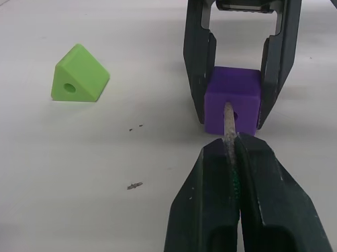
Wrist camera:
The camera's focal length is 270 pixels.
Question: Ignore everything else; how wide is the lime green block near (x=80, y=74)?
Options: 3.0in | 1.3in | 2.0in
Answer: 1.3in

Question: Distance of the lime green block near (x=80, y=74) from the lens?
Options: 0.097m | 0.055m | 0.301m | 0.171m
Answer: 0.171m

